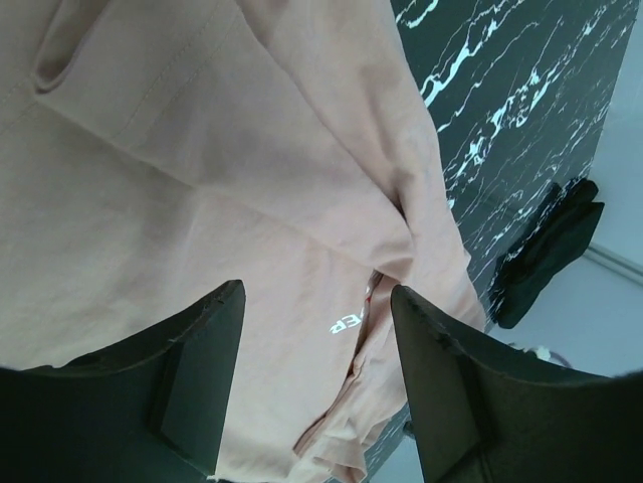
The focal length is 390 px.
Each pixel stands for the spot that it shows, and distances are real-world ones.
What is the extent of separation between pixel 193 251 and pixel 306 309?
11.1 centimetres

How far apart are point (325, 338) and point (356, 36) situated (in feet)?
0.737

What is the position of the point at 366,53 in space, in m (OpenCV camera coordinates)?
(0.019, -0.084, 0.172)

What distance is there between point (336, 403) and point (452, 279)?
0.173 m

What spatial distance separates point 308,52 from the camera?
157 millimetres

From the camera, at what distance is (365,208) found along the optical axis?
8.87 inches

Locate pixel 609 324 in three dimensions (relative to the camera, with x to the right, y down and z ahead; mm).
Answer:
(582, 161, 788)

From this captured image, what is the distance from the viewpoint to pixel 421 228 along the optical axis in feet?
0.890

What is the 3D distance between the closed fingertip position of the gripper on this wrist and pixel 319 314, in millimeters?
145

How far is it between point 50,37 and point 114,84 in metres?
0.020

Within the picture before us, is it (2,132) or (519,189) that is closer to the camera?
(2,132)

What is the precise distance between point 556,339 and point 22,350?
0.912 meters

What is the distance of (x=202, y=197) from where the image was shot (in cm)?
17.4

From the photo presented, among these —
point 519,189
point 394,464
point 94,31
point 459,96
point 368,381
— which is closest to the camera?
point 94,31

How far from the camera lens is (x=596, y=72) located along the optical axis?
43.4cm

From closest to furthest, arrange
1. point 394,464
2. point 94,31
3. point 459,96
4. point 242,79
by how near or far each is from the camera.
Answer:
point 94,31, point 242,79, point 459,96, point 394,464

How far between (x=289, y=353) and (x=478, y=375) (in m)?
0.236

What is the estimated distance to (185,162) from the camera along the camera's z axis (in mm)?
137

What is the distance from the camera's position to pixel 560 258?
0.706 m

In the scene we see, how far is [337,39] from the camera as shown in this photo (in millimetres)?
165

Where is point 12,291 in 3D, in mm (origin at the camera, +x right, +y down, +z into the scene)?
(-113, 17, 140)

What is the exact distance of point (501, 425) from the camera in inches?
2.45

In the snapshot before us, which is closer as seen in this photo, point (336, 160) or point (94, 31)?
point (94, 31)

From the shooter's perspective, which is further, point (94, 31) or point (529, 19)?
point (529, 19)

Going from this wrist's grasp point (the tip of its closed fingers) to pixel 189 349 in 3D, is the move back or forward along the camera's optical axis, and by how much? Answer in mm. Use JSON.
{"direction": "back", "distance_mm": 60}

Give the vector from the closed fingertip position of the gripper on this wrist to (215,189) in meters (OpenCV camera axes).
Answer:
(-0.040, -0.041, 0.005)

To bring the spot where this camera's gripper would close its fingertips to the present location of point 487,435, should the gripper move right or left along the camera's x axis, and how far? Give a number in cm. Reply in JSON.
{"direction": "right", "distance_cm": 3.0}
